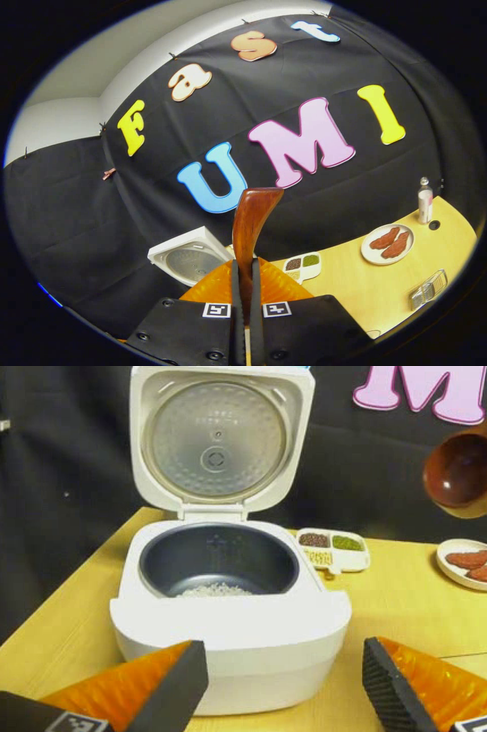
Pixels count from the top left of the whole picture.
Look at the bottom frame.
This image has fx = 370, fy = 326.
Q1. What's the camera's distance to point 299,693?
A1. I'd estimate 368mm.

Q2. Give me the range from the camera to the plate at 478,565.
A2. It's about 678mm away.

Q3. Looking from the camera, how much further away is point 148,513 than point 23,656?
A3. Close to 448mm.

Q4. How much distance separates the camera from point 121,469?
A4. I'd estimate 857mm.

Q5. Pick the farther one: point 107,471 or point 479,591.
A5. Point 107,471 sits farther back.

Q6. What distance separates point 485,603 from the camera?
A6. Around 581mm.

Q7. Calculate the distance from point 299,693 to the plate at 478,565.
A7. Close to 561mm.

